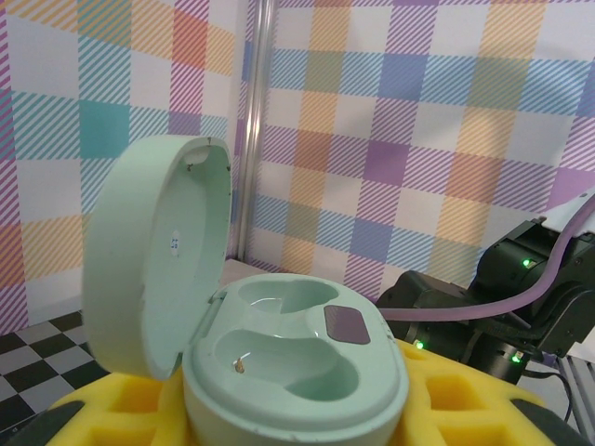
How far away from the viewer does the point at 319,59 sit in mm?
821

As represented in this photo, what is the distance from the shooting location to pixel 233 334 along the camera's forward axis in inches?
3.18

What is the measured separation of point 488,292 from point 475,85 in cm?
53.7

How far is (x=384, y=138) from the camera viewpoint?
2.568 feet

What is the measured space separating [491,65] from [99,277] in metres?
0.790

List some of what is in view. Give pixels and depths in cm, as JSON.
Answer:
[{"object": "open mint charging case", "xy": [307, 373], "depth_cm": 7.8}]

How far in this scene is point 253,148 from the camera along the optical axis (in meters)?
0.914

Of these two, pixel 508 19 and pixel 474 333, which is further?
pixel 508 19

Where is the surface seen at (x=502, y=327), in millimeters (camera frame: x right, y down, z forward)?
(151, 74, 259)

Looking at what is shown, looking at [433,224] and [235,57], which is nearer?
[433,224]

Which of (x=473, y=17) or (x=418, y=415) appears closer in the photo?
(x=418, y=415)

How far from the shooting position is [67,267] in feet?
1.894

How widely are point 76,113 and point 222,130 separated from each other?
13.77 inches

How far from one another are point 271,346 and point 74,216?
1.957ft

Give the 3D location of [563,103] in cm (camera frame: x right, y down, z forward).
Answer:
(47.4, -21.1, 63.0)

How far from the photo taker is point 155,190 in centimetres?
6.3

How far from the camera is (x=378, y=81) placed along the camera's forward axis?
76.8 centimetres

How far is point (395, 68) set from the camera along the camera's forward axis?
2.454 feet
